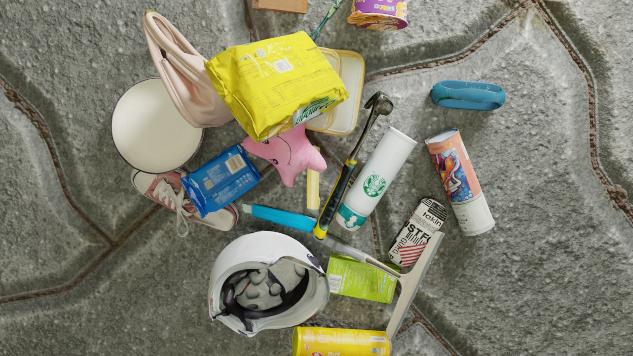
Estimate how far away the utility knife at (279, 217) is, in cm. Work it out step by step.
Edges: (242, 206), (315, 226)
True size parallel to the image plane ~ 16.3 cm
Size in the image = sqrt((315 - 242)**2 + (226 - 206)**2) = 76 px
Focal length ~ 450 px
Depth = focal length * true size / size in the image = 450 * 16.3 / 76 = 96.5 cm
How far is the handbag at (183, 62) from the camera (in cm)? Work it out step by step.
Edges: (154, 11), (211, 127)
True size parallel to the image plane ~ 23.5 cm
Size in the image = sqrt((211 - 154)**2 + (127 - 11)**2) = 129 px
Depth = focal length * true size / size in the image = 450 * 23.5 / 129 = 82.0 cm
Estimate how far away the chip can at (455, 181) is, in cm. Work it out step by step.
Edges: (441, 132), (482, 233)
True size parallel to the image plane ~ 22.2 cm
Size in the image = sqrt((482 - 441)**2 + (233 - 132)**2) = 109 px
Depth = focal length * true size / size in the image = 450 * 22.2 / 109 = 91.7 cm
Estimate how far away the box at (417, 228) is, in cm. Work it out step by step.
Edges: (438, 202), (395, 264)
True size parallel to the image plane ~ 15.9 cm
Size in the image = sqrt((438 - 395)**2 + (264 - 202)**2) = 75 px
Depth = focal length * true size / size in the image = 450 * 15.9 / 75 = 95.4 cm
